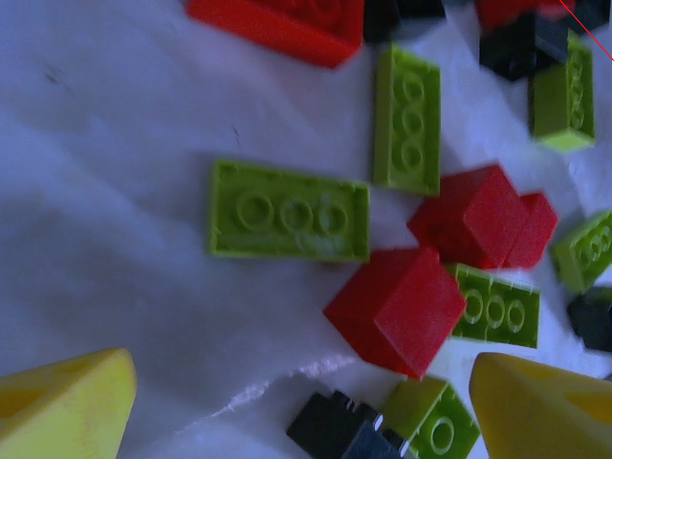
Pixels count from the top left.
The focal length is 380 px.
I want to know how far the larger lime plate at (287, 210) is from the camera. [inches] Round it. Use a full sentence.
From the viewpoint of this photo, the larger lime plate at (287, 210) is 5 inches away.

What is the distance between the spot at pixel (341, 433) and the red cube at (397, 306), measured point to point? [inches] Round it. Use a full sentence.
The distance from the spot at pixel (341, 433) to the red cube at (397, 306) is 2 inches.

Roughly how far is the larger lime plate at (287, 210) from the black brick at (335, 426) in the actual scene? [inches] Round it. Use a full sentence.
Going straight from the larger lime plate at (287, 210) to the black brick at (335, 426) covers 3 inches.

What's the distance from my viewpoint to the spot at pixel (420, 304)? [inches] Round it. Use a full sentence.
The z-distance from the camera to the spot at pixel (420, 304) is 5 inches.

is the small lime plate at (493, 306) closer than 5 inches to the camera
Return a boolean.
false

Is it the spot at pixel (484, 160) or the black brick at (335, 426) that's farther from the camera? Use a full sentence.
Between the spot at pixel (484, 160) and the black brick at (335, 426), the one lying at greater depth is the spot at pixel (484, 160).

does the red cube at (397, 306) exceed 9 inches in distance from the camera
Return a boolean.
false

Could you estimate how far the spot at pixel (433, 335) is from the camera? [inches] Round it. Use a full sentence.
From the lens, the spot at pixel (433, 335) is about 5 inches away.

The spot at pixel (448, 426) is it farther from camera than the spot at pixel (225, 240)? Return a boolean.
true

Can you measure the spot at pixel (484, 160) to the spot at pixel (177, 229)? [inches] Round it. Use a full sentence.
The spot at pixel (484, 160) and the spot at pixel (177, 229) are 7 inches apart.

